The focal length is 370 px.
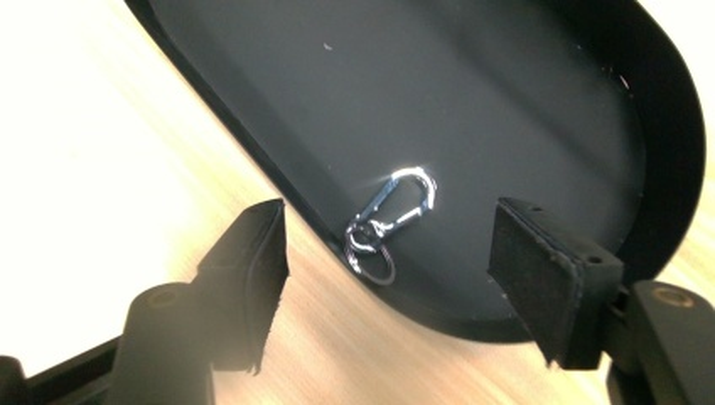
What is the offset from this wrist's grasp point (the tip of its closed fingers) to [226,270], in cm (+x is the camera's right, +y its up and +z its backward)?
(-3.3, -0.6, 4.5)

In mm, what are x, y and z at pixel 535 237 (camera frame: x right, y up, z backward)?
(39, -8, -80)

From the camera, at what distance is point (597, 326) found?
0.07 meters

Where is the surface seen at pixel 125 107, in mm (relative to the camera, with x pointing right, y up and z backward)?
(-118, 48, -185)

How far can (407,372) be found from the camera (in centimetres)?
17.0

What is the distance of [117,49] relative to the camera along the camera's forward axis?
0.19 m

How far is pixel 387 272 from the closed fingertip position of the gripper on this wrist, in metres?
0.07

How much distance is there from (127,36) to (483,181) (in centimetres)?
19.5

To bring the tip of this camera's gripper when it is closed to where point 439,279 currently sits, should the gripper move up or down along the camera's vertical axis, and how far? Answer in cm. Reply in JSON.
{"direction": "down", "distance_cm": 3.0}

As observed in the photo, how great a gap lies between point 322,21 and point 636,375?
18.1cm

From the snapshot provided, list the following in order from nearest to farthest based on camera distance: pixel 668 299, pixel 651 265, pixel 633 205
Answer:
pixel 668 299, pixel 651 265, pixel 633 205

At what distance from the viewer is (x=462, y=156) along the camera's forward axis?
0.17m

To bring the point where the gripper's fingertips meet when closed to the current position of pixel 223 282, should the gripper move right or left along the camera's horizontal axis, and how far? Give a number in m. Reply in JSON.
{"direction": "left", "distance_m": 0.033}

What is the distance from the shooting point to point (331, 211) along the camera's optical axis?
176 mm

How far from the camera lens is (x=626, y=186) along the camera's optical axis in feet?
0.55

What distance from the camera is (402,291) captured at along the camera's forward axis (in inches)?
6.77

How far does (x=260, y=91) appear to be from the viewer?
7.14 inches

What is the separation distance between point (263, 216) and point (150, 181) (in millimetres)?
123

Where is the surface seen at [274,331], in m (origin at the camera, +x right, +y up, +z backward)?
(-0.039, -0.061, -0.174)

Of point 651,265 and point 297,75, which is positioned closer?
point 651,265

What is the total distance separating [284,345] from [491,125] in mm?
143

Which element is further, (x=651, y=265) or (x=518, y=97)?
(x=518, y=97)

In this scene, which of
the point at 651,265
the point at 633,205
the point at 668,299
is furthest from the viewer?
the point at 633,205

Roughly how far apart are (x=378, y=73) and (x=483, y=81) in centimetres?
5.0

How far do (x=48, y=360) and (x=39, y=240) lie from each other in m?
0.06

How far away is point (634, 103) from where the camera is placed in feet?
0.55

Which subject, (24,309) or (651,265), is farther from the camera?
(24,309)
